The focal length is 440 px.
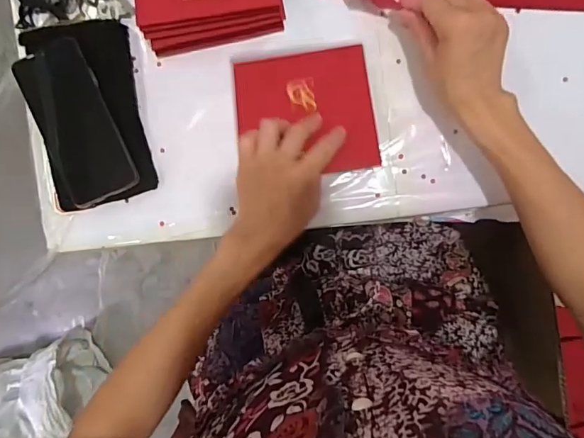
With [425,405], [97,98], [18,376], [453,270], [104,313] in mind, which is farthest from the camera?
[104,313]

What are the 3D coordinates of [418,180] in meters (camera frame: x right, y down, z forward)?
(0.134, -0.041, 0.480)

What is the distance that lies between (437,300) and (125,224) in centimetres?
36.1

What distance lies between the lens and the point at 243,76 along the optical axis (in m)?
0.469

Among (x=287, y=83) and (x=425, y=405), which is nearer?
(x=425, y=405)

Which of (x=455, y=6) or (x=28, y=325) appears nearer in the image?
(x=455, y=6)

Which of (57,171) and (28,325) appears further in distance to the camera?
(28,325)

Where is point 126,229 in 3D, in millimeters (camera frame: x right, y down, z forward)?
(-188, 12, 494)

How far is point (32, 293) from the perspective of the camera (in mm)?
1353

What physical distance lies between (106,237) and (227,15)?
273 millimetres

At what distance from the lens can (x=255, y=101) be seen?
18.34 inches

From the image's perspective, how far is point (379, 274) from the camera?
56.5 cm

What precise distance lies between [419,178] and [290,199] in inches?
6.42

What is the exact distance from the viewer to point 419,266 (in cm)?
58.6

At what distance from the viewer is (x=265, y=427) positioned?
0.911ft

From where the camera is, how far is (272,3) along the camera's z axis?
43.7 cm

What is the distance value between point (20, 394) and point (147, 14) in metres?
1.163

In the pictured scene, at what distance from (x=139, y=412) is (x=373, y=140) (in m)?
0.331

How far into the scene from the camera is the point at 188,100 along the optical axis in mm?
480

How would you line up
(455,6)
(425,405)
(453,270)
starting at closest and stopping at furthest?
(425,405) → (455,6) → (453,270)

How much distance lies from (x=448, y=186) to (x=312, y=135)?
163 millimetres

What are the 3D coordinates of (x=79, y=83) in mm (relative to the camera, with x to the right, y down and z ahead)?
(-226, -144, 461)

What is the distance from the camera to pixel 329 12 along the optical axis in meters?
0.473
